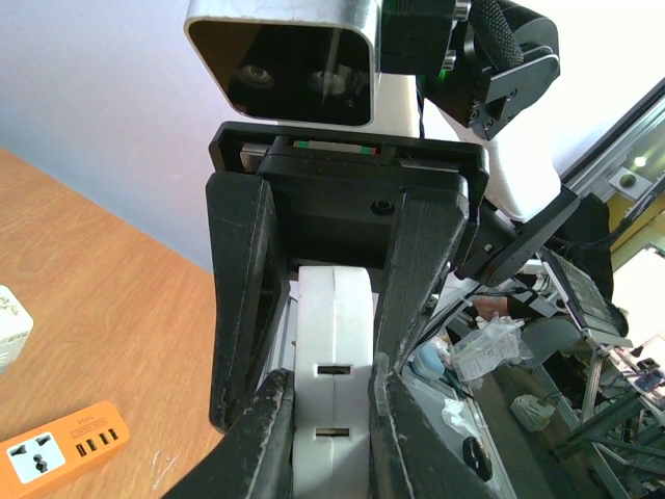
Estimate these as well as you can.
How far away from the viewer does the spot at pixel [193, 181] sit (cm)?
That's 72.4 centimeters.
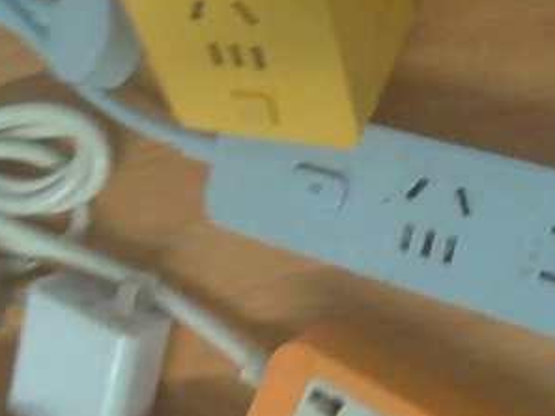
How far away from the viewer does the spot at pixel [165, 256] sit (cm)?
That's 27.8 centimeters.
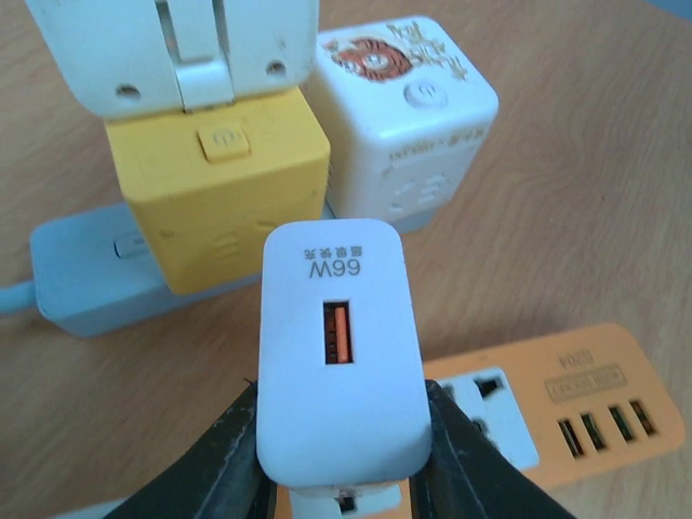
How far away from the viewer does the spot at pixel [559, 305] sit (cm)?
That's 20.8 centimeters.
